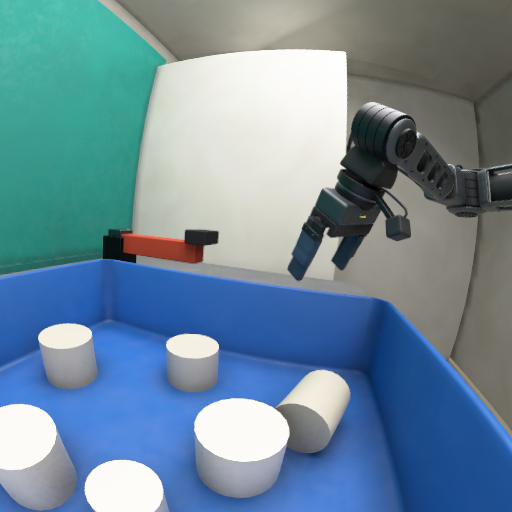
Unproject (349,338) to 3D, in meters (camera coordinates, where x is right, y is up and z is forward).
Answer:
(0.126, -0.111, 0.325)

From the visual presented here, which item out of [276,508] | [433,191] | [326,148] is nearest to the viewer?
[276,508]

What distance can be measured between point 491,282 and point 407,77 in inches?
67.02

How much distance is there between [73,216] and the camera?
910 millimetres

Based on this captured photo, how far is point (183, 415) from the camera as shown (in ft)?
0.720

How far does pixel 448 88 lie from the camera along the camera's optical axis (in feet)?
4.636

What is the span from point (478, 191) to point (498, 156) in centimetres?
171.8

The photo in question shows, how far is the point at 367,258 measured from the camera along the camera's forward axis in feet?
6.031

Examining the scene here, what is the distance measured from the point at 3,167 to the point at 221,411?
38.80 inches

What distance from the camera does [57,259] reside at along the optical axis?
2.705 feet

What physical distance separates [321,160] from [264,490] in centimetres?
111.9

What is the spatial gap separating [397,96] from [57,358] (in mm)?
2414

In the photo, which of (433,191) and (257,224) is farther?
(257,224)

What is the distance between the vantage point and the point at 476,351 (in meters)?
1.386

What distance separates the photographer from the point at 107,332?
36.4cm

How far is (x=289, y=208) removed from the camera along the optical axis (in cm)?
110.6

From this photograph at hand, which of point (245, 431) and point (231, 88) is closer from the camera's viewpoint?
point (245, 431)

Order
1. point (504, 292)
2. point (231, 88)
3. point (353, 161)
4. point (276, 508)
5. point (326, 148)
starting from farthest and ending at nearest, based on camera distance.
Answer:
point (504, 292) → point (231, 88) → point (326, 148) → point (353, 161) → point (276, 508)

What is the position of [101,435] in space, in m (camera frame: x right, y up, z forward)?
(-0.137, -0.159, 0.164)

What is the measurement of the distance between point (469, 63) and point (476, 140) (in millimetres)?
704

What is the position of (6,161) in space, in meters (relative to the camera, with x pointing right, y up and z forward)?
(-0.837, 0.317, 0.548)

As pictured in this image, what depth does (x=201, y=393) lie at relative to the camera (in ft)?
0.857

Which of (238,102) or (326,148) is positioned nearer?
(326,148)
